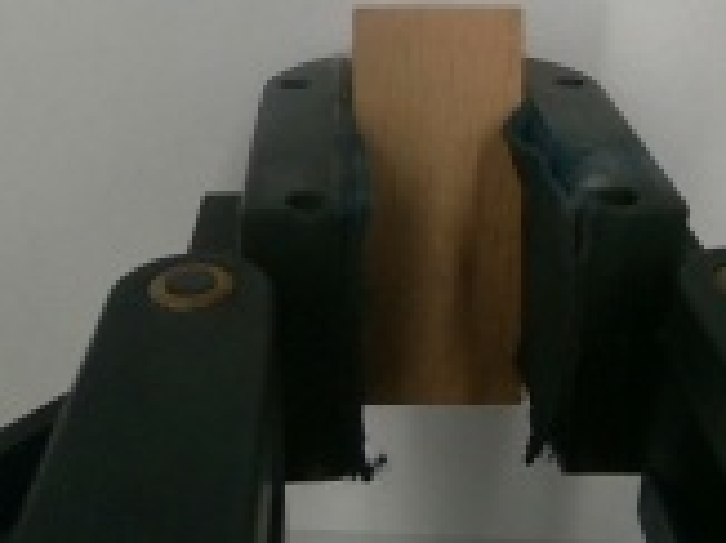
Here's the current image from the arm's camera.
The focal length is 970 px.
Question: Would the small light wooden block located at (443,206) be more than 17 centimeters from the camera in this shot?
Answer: Nope

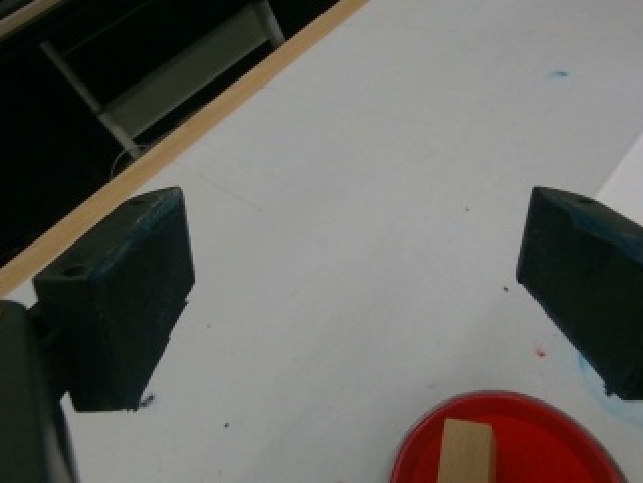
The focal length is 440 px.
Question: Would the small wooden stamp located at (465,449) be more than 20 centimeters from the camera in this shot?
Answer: Nope

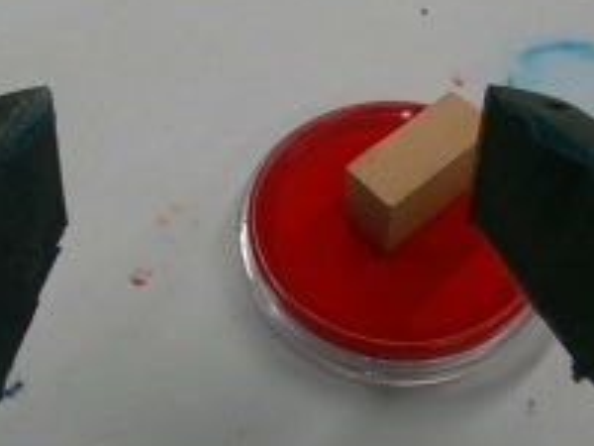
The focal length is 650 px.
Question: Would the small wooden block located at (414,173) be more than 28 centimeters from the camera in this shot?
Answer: Nope

